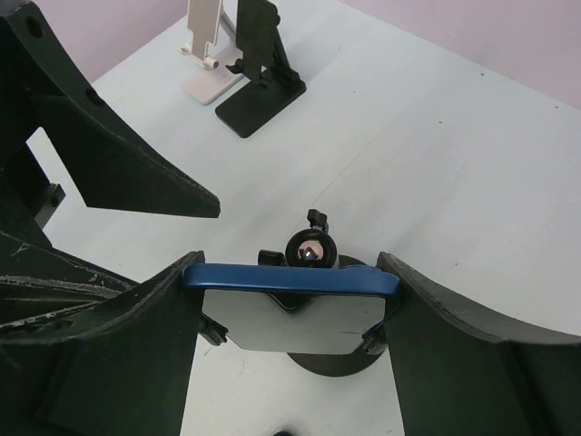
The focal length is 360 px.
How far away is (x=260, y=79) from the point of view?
1.404 feet

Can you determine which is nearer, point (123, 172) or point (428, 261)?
point (123, 172)

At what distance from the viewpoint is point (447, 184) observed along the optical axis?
37.3 centimetres

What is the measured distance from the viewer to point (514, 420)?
61 mm

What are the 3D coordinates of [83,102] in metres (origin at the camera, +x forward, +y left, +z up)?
(0.154, 0.093, 0.052)

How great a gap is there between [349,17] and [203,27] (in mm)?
217

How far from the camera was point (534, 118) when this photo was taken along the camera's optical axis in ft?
1.277

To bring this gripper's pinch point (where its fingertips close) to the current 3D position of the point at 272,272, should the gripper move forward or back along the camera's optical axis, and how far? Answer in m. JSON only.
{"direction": "back", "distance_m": 0.045}

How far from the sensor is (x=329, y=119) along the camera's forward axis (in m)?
0.443

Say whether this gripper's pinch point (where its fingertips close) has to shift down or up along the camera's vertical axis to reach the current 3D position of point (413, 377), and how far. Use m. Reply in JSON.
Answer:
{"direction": "down", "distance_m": 0.029}

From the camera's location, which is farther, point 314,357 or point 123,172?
point 314,357

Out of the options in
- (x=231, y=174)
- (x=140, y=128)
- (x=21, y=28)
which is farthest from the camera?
(x=140, y=128)

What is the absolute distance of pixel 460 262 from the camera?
335 mm

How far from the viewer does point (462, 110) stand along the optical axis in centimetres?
41.2

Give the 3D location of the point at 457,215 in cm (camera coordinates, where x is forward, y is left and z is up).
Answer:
(35.6, -16.5, 0.5)

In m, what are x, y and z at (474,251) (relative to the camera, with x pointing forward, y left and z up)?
(0.338, -0.172, -0.029)

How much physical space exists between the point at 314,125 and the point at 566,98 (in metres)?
0.280

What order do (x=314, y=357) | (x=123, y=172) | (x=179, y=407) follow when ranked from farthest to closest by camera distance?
1. (x=314, y=357)
2. (x=123, y=172)
3. (x=179, y=407)

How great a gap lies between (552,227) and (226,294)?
34.9 centimetres

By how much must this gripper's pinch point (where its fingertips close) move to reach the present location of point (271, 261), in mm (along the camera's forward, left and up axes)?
(54, 12, -6)

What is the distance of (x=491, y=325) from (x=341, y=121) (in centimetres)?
39.2

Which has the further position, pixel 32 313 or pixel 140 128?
pixel 140 128

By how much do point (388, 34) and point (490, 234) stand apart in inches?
12.44

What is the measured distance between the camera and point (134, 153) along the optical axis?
167 millimetres

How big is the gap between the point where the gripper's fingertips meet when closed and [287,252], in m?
0.031

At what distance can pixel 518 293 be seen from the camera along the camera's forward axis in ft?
1.028

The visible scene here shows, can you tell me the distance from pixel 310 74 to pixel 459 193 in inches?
10.12
